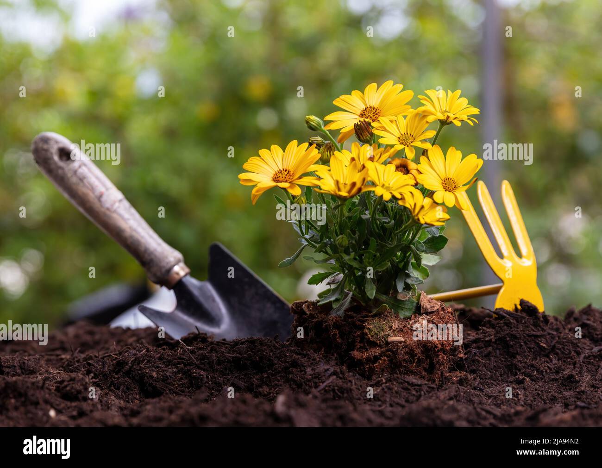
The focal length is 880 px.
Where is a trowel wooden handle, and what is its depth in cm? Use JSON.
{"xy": [106, 207], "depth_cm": 62.6}
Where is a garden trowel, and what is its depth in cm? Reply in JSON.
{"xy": [164, 262], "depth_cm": 64.5}
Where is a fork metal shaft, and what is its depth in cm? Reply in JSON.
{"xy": [467, 293], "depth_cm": 58.8}
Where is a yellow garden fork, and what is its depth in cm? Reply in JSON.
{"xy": [509, 262], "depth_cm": 60.8}
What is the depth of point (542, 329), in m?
0.560
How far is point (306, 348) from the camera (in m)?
0.524
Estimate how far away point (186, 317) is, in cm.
64.5
